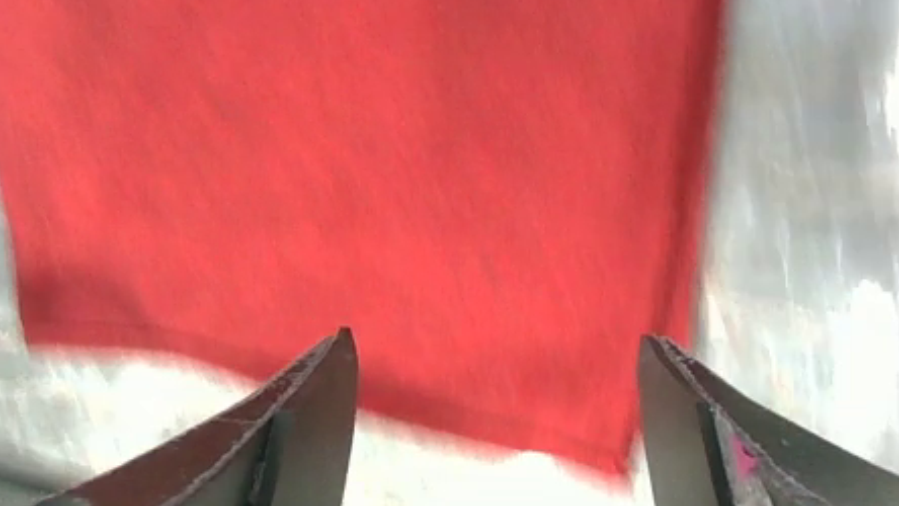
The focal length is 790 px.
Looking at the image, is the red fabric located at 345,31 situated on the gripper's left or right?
left
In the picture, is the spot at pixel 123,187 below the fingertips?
no
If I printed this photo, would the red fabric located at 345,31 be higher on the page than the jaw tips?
yes
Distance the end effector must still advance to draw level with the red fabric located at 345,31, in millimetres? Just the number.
116
